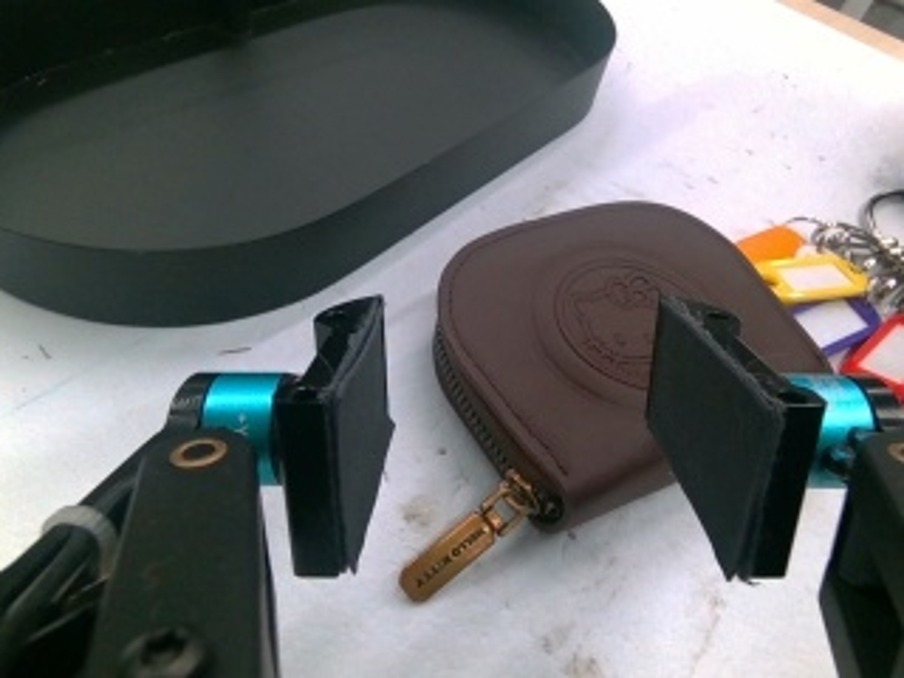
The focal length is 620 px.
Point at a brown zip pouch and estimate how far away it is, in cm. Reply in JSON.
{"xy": [552, 289], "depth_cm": 17.5}
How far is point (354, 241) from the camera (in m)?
0.190
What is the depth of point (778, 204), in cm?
27.5
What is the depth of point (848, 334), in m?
0.227
